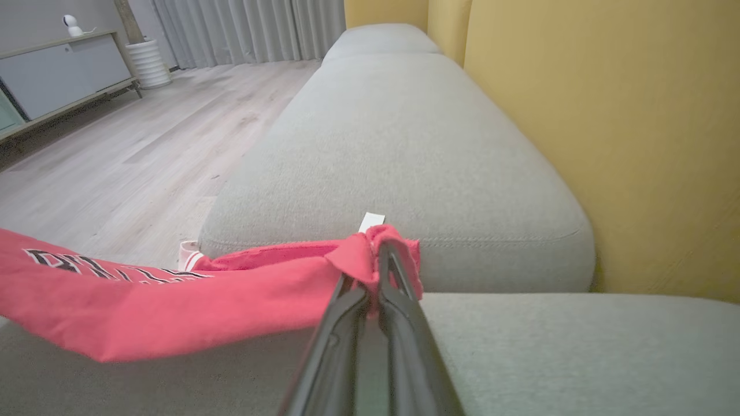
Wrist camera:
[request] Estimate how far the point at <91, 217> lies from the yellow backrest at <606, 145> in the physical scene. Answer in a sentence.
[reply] A straight line from the yellow backrest at <606, 145> to the point at <91, 217> would be 149.6 centimeters long.
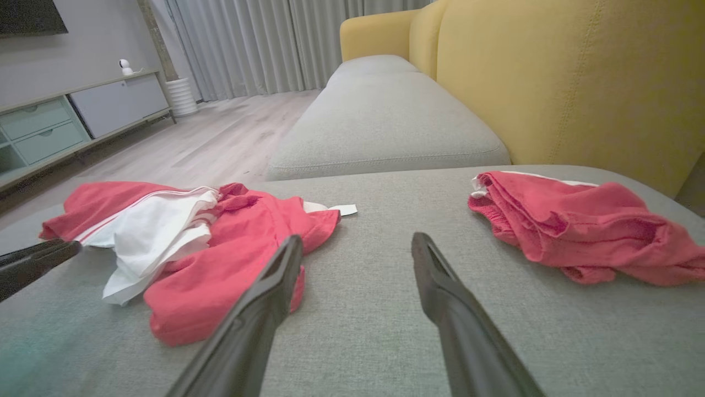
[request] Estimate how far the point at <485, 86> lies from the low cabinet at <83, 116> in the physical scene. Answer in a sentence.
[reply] A straight line from the low cabinet at <83, 116> to the point at <485, 86> would be 248.9 centimeters long.
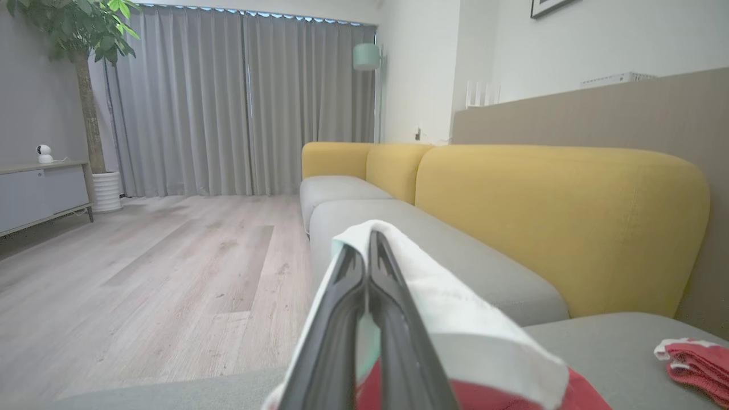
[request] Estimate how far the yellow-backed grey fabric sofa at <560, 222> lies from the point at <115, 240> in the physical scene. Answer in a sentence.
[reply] A straight line from the point at <115, 240> to the yellow-backed grey fabric sofa at <560, 222> would be 245.6 centimeters long.
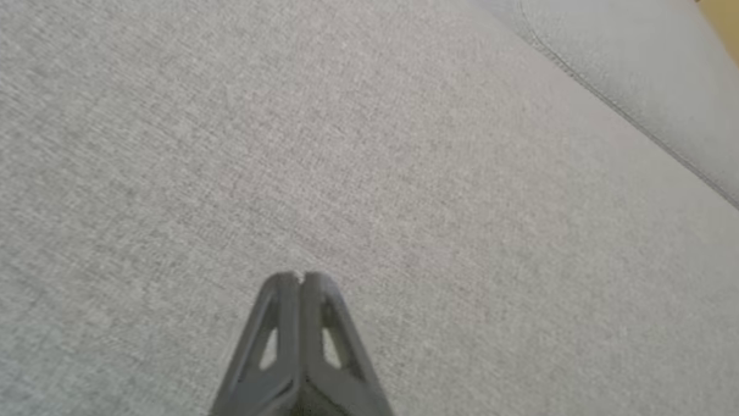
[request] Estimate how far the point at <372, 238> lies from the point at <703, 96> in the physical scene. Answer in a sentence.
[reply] A straight line from the point at <703, 96> to the point at <372, 238> would be 66.7 centimeters long.
